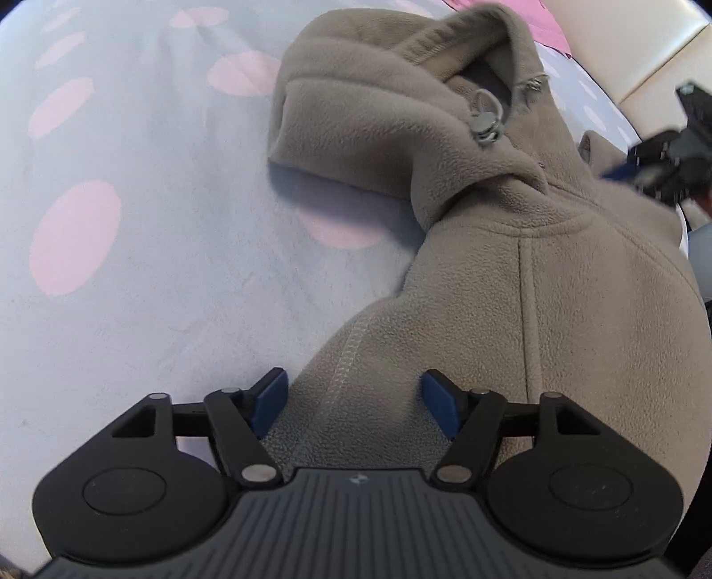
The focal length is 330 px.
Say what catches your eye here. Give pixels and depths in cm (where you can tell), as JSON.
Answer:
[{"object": "dotted bed", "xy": [134, 223], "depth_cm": 17.8}, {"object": "tan fleece hoodie", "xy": [512, 267]}]

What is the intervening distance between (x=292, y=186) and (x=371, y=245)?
69 mm

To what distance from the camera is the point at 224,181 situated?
208 millimetres

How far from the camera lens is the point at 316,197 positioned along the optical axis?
218 millimetres

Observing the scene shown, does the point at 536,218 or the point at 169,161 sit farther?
the point at 169,161

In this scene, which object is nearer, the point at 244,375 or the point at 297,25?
the point at 244,375

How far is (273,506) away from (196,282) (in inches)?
6.11

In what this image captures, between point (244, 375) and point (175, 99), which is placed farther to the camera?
point (175, 99)

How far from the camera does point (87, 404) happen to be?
136 millimetres

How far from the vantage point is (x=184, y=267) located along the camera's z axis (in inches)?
7.12

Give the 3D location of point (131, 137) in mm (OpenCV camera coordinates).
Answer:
(-175, -124, 197)

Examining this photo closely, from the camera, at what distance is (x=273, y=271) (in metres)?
0.197

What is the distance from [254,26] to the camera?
0.941ft

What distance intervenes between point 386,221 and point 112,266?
18.1 cm

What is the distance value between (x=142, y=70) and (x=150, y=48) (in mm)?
50

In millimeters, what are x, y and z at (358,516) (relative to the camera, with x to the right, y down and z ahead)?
(0, 41, 54)

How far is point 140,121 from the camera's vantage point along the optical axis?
0.666ft

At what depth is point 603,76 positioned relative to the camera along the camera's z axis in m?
0.682
